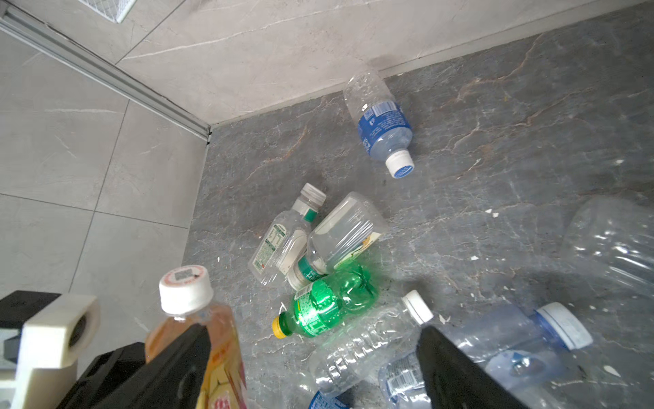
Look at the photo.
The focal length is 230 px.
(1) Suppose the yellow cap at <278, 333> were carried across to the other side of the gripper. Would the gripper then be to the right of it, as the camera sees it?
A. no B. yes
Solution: A
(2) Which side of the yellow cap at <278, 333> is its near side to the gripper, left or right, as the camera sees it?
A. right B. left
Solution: A
